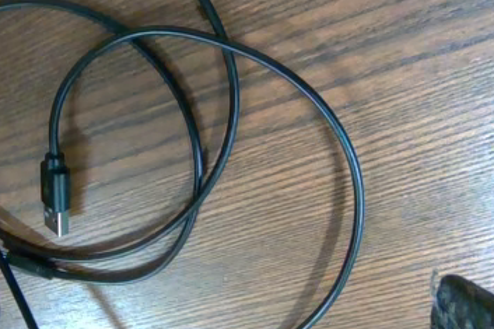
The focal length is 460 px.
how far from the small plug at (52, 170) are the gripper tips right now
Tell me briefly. 109 millimeters from the fingertips.
